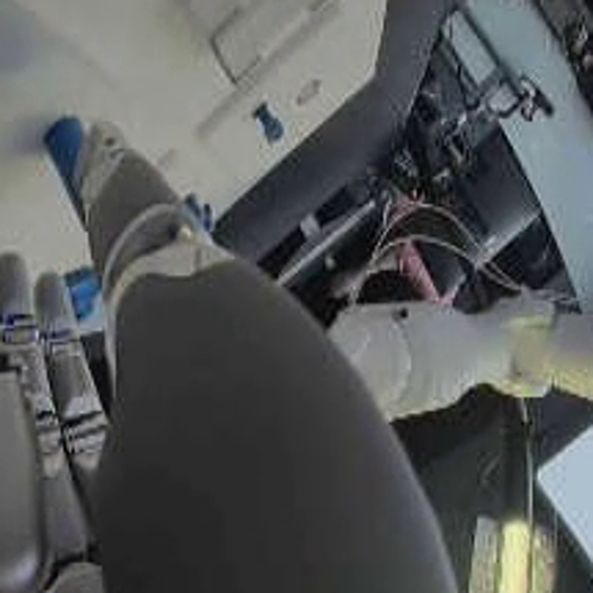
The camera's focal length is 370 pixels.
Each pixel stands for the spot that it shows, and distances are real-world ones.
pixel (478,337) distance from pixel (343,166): 11.6 inches
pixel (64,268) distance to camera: 8.8 inches
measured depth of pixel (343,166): 24.3 inches
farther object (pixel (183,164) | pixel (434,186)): pixel (434,186)
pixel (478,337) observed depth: 19.3 inches
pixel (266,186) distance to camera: 16.4 inches
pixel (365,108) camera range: 17.5 inches
